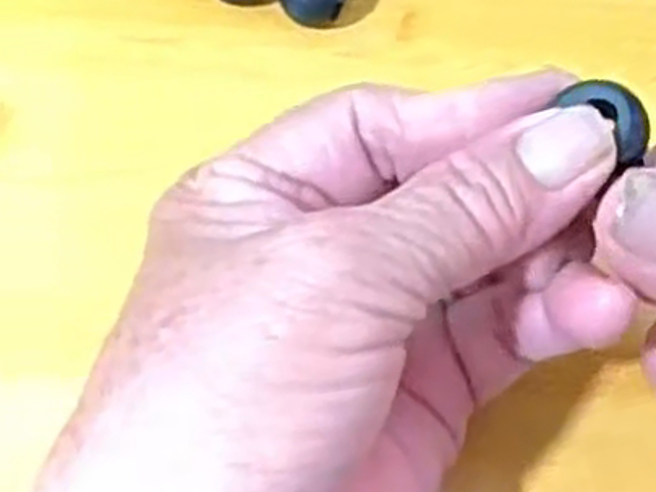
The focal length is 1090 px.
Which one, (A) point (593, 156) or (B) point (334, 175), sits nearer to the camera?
(A) point (593, 156)

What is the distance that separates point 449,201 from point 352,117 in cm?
3.4

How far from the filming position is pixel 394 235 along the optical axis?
0.547 ft

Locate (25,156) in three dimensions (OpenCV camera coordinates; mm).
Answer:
(-69, -21, 246)

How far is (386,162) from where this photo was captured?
202 millimetres

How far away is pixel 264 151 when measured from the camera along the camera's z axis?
7.86 inches

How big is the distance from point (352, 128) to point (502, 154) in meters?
0.032

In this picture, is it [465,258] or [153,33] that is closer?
[465,258]

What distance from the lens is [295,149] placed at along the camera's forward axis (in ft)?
0.654

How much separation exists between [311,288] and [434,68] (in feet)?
0.406

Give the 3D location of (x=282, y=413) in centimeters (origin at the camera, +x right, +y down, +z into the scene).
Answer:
(-0.7, 2.4, 15.6)

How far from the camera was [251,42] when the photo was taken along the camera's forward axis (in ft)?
0.872

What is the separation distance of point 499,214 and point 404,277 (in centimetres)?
2.2

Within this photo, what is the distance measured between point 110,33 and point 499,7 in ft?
0.325

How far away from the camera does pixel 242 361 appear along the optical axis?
15.8cm

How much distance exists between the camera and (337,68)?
266mm

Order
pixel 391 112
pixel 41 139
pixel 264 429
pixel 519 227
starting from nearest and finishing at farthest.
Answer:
1. pixel 264 429
2. pixel 519 227
3. pixel 391 112
4. pixel 41 139

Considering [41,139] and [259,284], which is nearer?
[259,284]

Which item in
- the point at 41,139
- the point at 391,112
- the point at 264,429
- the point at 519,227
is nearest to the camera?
the point at 264,429

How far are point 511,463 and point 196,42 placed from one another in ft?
0.405

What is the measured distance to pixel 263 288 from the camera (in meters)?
0.162

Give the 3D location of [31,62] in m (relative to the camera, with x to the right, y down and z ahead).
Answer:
(-0.071, -0.044, 0.256)

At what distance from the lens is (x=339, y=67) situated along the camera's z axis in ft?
0.873
